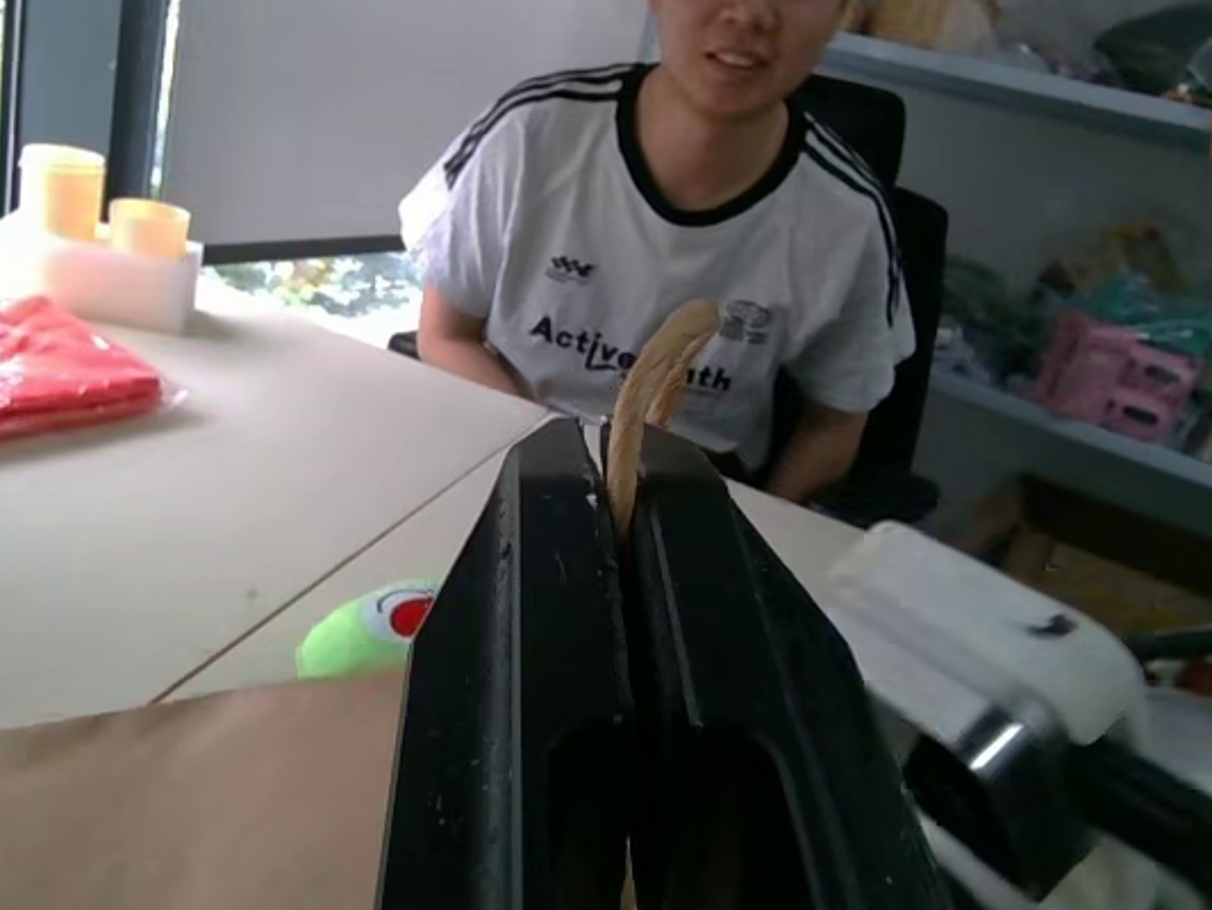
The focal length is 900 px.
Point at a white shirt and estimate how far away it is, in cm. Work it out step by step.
Position in the image: (542, 228)
Opposite edges: (421, 184), (910, 326)
Span in pixels = sqrt((910 - 421)**2 + (326 - 184)**2) = 509 px
True span ~ 52.3 cm
Depth = focal length * true span / span in pixels = 900 * 52.3 / 509 = 92.5 cm
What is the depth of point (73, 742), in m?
0.30
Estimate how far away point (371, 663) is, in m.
0.33
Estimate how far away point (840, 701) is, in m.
0.06
